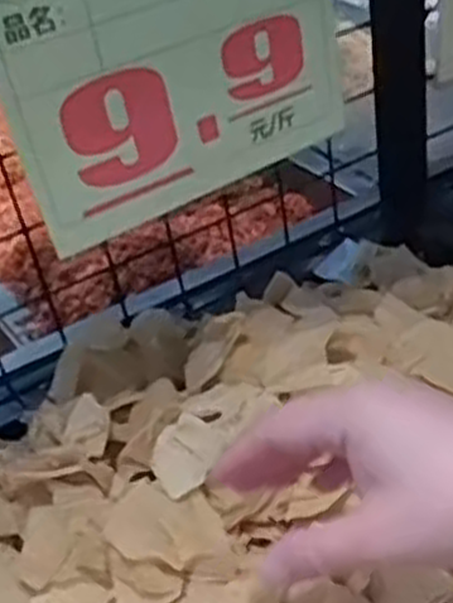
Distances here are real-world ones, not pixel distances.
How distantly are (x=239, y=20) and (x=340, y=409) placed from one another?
291 millimetres

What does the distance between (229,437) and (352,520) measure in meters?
0.219

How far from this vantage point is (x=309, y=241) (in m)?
0.983

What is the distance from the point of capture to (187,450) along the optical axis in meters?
0.551

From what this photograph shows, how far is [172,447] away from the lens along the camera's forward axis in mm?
560

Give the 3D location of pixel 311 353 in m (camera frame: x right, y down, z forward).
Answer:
(0.054, 0.034, 0.587)

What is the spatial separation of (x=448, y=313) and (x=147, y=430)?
294 millimetres

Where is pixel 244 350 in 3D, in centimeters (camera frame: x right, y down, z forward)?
(1.3, 3.4, 64.3)

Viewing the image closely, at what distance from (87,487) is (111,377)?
0.119 m

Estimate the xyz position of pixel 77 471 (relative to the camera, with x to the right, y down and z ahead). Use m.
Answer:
(-0.094, 0.108, 0.581)

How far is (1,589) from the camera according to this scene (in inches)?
20.75

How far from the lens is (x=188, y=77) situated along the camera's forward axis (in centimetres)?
54.8

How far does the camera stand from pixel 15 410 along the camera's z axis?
32.84 inches

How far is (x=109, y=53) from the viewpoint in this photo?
20.36 inches

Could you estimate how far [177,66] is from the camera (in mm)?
541

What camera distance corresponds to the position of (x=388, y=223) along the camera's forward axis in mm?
1010

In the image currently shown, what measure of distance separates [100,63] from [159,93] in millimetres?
39

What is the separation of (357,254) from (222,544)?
19.50 inches
